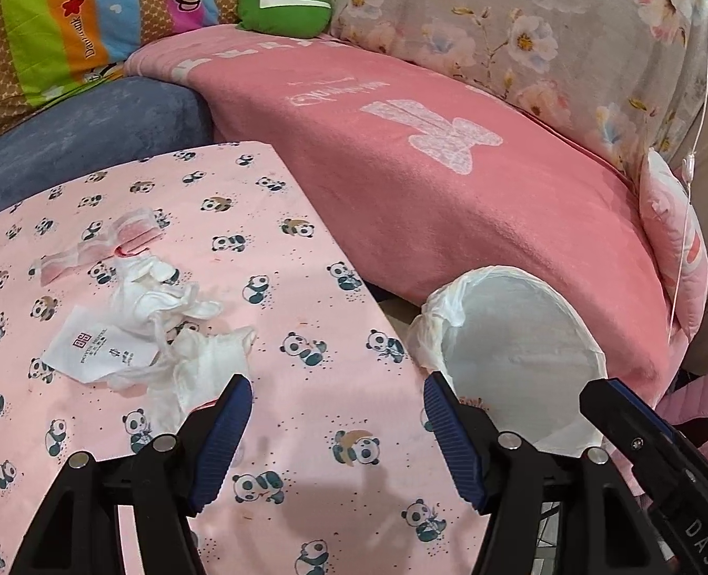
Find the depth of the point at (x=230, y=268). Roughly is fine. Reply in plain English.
I'd estimate 29 cm.
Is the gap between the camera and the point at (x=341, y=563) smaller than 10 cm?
No.
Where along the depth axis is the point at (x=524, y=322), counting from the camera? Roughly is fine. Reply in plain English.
39 cm.
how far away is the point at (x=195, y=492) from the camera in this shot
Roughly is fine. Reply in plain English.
Close to 6 cm.
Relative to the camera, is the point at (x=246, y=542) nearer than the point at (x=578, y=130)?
Yes.
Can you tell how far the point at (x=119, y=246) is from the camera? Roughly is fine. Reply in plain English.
Looks like 27 cm.
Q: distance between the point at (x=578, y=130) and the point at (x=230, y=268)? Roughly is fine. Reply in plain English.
Estimated: 100 cm.
